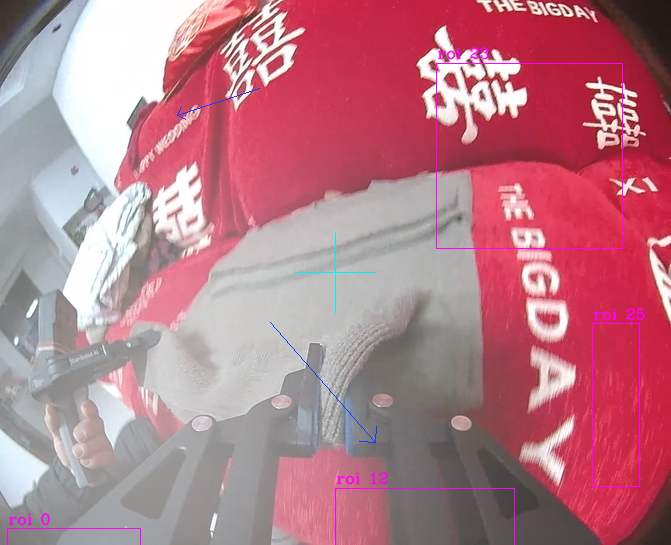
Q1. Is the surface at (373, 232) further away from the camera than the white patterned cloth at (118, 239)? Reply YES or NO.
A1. NO

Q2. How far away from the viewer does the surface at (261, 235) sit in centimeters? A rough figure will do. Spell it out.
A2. Forty-eight centimetres

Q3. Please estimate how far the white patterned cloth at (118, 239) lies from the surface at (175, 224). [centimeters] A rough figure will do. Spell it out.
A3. Twenty-three centimetres

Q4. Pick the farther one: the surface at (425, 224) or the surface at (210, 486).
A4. The surface at (425, 224)

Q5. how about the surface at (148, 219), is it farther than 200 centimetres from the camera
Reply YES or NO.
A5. NO

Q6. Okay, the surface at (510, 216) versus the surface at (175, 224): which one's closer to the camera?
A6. The surface at (510, 216)

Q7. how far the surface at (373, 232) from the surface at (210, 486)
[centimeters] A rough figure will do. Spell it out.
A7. Twenty-six centimetres

